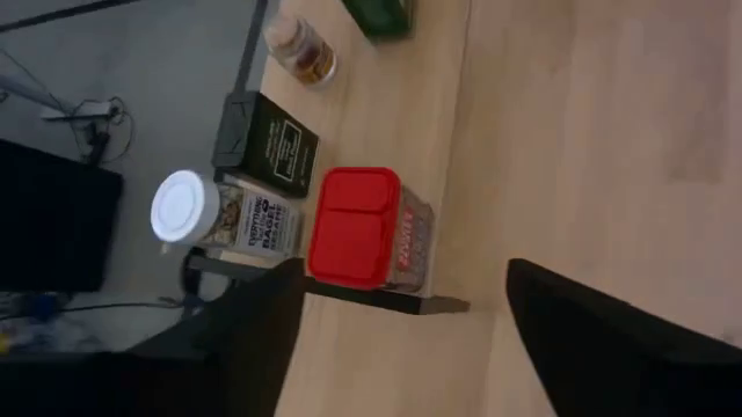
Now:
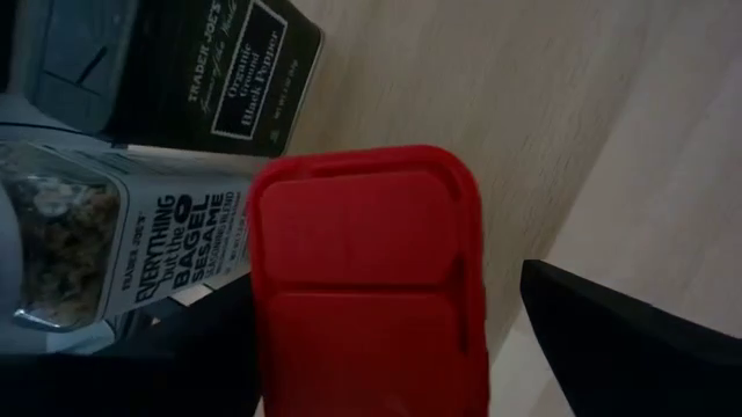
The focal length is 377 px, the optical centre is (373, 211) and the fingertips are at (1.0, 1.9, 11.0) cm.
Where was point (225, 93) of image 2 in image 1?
[278, 157]
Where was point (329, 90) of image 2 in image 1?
[326, 161]
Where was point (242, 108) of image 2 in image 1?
[286, 165]
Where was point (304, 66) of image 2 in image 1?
[312, 150]
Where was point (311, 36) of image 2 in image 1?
[313, 137]
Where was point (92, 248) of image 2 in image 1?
[234, 210]
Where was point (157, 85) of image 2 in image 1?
[255, 150]
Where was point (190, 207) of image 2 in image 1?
[268, 206]
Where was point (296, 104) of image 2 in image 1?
[311, 168]
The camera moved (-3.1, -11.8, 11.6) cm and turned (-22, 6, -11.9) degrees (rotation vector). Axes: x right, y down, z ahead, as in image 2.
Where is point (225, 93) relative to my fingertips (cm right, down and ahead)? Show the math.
Match in image 1: (278, 157)
Lens distortion: small
Without the rotation = (278, 157) rotated by (22, -6, 11.9) degrees = (249, -41)
Disparity in y = -41 − 93 = -134 px
Pixels from centre = -41 − 211 = -252 px
Depth = (focal length × move down − pixels from centre × move ahead) / disparity = (377 × (-11.8) − (-252) × 11.6) / (-134) = (-4448.6 − (-2923.2)) / (-134) = -1525.4 / (-134) = 11.4 cm
Right of the camera = (x − centre x) × depth / focal length = (225 − 373) × 11.4 / 377 = -4.5 cm
Down from the camera = (y − centre y) × depth / focal length = (93 − 211) × 11.4 / 377 = -3.6 cm
From the fingertips = (right, down, depth) − fingertips = (-4.5, -3.6, 11.4) − (1.0, 1.9, 11.0) = (-5.5, -5.5, 0.4) cm
Would closing now pinch that exact spot? no
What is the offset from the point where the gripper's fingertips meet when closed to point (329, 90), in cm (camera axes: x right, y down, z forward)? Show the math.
Match in image 1: (326, 161)
Lens distortion: small
Without the rotation = (326, 161) rotated by (22, -6, 11.9) degrees = (305, -20)
Disparity in y = -20 − 90 = -110 px
Pixels from centre = -20 − 211 = -231 px
Depth = (focal length × move down − pixels from centre × move ahead) / disparity = (377 × (-11.8) − (-231) × 11.6) / (-110) = (-4448.6 − (-2679.6)) / (-110) = -1769 / (-110) = 16.1 cm
Right of the camera = (x − centre x) × depth / focal length = (329 − 373) × 16.1 / 377 = -1.9 cm
Down from the camera = (y − centre y) × depth / focal length = (90 − 211) × 16.1 / 377 = -5.2 cm
From the fingertips = (right, down, depth) − fingertips = (-1.9, -5.2, 16.1) − (1.0, 1.9, 11.0) = (-2.9, -7.1, 5.1) cm
Would closing now pinch that exact spot? no
